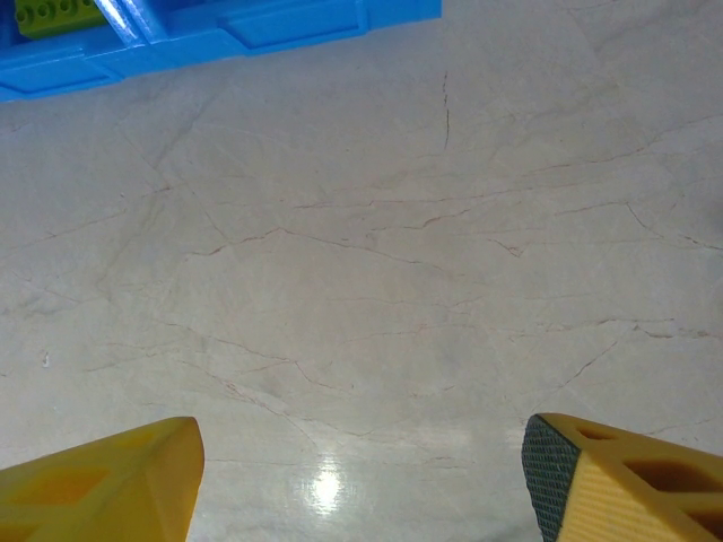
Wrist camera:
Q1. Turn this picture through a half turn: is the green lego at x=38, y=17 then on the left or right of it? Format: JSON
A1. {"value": "right"}

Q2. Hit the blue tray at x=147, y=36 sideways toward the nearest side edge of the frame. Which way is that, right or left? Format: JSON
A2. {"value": "left"}

